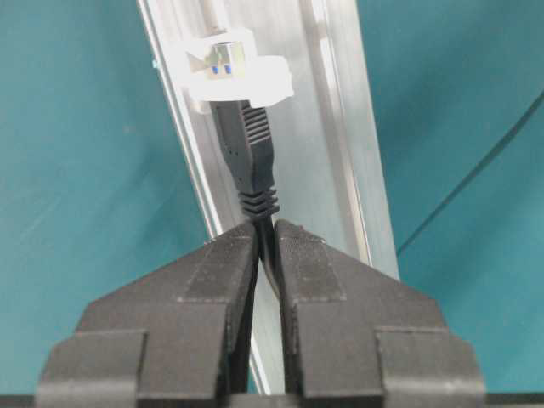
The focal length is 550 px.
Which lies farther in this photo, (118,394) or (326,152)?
(326,152)

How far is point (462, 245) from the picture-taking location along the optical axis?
0.24 metres

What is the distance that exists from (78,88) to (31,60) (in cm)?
1.6

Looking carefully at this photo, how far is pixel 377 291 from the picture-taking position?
0.318 ft

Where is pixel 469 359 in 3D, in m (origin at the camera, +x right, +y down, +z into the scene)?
(0.029, 0.021, 0.079)

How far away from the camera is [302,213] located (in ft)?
0.63

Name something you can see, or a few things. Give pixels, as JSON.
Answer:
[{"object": "cable", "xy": [256, 183]}]

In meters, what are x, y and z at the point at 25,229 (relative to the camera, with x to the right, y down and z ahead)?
(-0.081, 0.006, 0.183)

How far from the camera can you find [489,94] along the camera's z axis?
0.719 feet

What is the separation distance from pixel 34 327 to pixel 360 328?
150mm

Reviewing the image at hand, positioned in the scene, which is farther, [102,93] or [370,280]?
[102,93]

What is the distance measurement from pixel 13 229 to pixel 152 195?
0.05m

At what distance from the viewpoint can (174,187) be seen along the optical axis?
193 millimetres

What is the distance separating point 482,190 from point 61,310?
0.573 ft

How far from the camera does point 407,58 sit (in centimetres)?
20.4

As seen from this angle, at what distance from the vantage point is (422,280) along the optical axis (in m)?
0.24

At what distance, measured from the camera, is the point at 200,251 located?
123mm
